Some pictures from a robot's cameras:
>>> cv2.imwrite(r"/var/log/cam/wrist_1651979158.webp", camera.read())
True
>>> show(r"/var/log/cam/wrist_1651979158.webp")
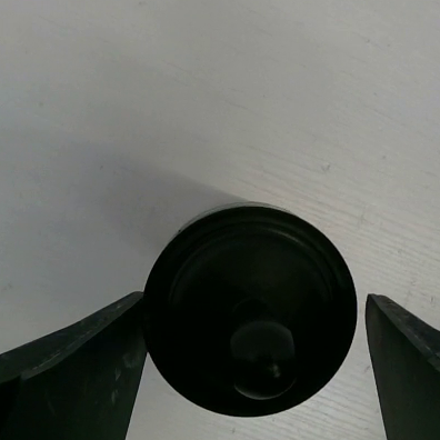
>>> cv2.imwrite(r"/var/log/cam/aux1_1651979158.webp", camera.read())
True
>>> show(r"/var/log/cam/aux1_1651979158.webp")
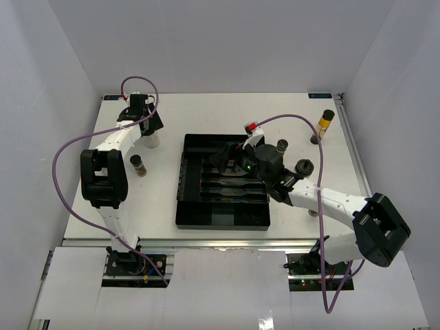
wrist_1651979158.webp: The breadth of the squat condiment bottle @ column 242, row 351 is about 6.0 centimetres.
